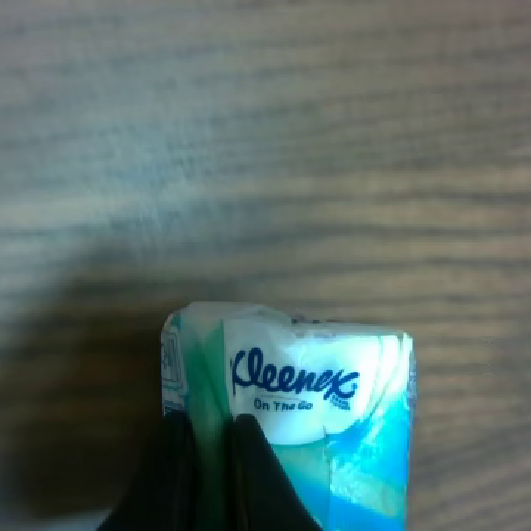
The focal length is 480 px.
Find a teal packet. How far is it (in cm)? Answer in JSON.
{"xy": [316, 375], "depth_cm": 8.7}
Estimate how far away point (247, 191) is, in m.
0.115
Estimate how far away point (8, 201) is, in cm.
10.5
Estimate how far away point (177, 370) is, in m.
0.091
